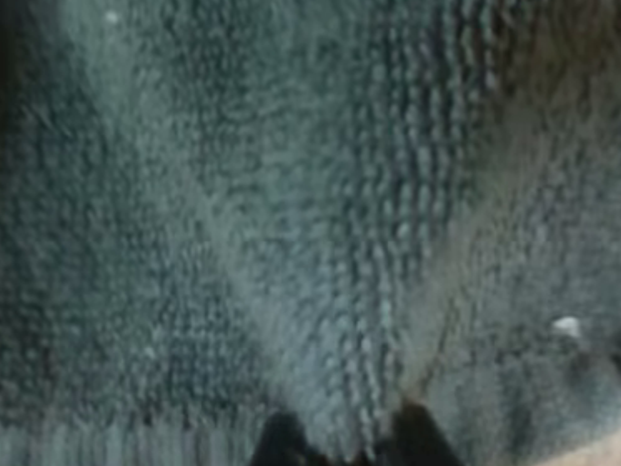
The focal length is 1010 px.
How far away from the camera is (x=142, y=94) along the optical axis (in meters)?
0.12

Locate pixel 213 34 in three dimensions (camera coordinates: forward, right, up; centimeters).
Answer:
(11.6, -1.1, 2.3)

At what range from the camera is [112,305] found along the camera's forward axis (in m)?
0.12

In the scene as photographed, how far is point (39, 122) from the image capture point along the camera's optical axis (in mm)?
119

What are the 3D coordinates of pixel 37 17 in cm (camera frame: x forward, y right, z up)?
(11.8, -3.2, 2.5)

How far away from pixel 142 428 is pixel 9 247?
0.03 metres

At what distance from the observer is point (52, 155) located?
119mm

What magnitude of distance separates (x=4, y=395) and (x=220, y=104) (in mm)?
42

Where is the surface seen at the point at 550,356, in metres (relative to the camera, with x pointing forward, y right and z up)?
(0.125, 0.030, -0.015)

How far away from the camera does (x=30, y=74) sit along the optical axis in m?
0.12

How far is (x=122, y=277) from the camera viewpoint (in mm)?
120

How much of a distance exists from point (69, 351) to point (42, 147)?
24 mm

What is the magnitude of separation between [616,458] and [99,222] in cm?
7.5

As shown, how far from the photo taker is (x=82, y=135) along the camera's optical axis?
0.392ft

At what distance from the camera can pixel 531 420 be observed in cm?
12.3

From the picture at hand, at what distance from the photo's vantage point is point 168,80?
11.7cm

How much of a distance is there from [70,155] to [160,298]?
0.065 feet
